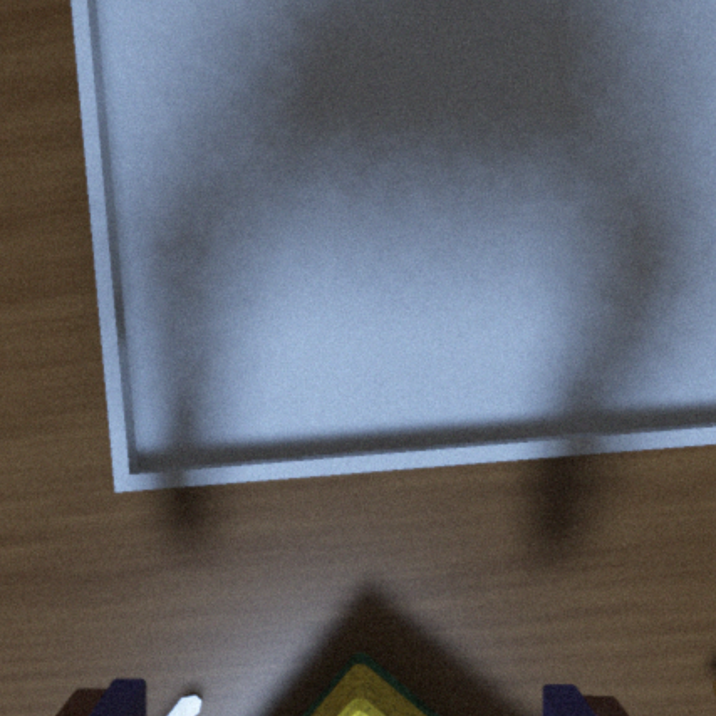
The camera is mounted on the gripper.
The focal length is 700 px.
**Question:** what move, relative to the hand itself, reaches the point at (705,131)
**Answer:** right 9.7 cm, up 14.1 cm and forward 4.4 cm

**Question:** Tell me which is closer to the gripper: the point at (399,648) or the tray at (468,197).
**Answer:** the point at (399,648)

